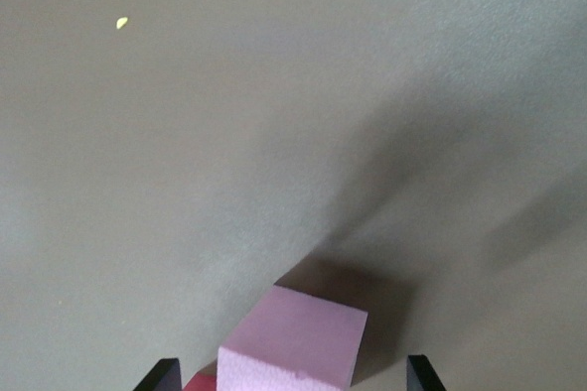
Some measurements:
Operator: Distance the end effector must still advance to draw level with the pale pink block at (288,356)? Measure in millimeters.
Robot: 13 millimeters.
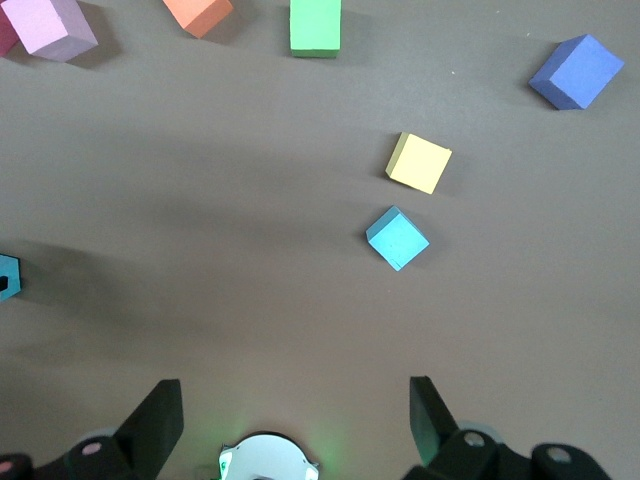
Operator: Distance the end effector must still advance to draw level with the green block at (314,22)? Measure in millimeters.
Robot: 326 millimeters.
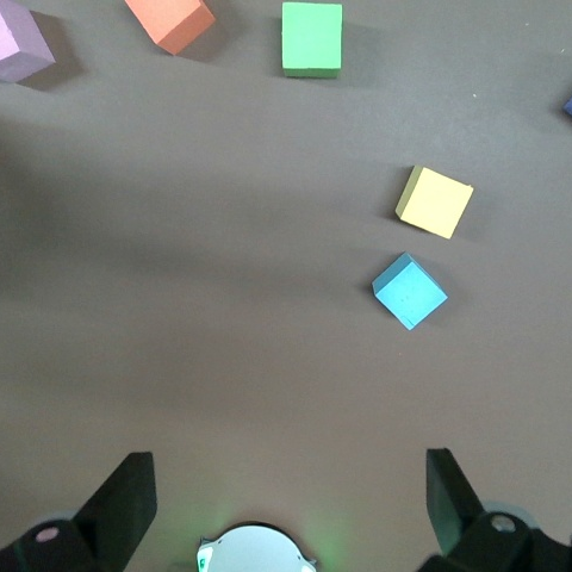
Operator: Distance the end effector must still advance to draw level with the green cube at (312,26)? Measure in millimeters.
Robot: 328 millimeters.
